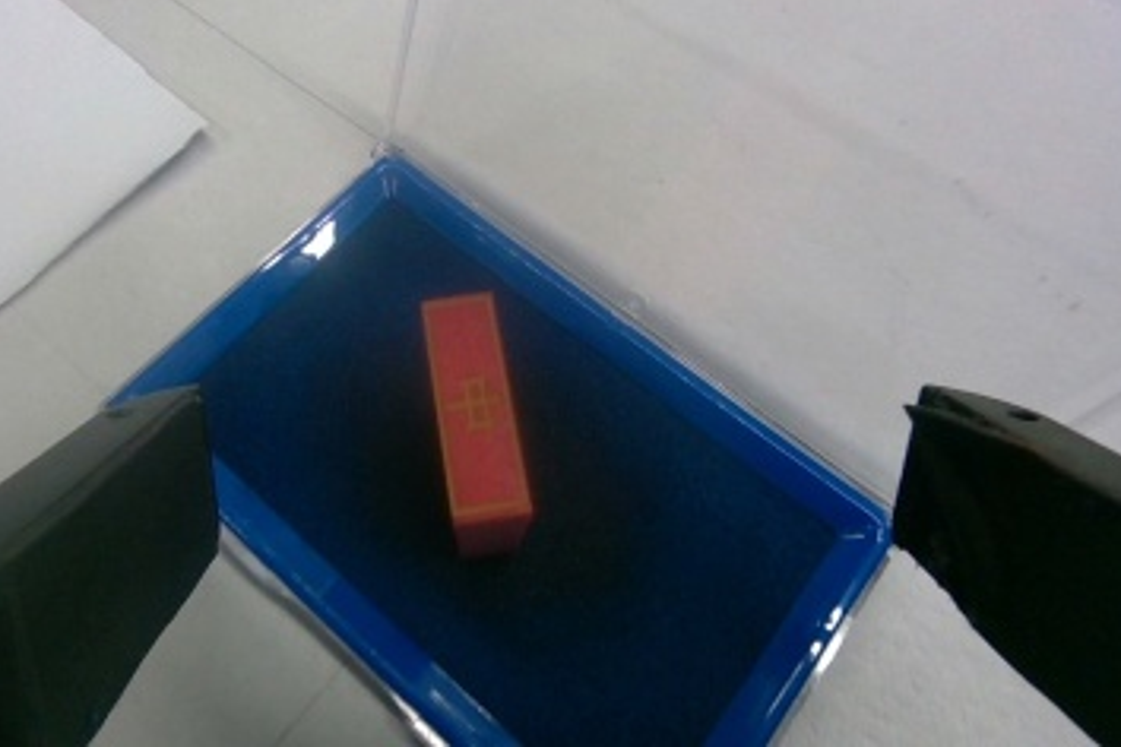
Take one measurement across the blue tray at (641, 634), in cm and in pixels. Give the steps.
True size ≈ 13.1 cm
Opposite edges: (224, 302), (784, 710)
Size in the image = √((784 − 224)² + (710 − 302)²) = 693 px
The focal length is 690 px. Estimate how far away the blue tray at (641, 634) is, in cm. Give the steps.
Depth = focal length × true size / size in the image = 690 × 13.1 / 693 = 13.0 cm
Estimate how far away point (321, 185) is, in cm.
17.5
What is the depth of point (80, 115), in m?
0.182
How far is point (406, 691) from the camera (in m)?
0.118
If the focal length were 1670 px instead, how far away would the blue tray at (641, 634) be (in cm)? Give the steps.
Depth = focal length × true size / size in the image = 1670 × 13.1 / 693 = 31.6 cm
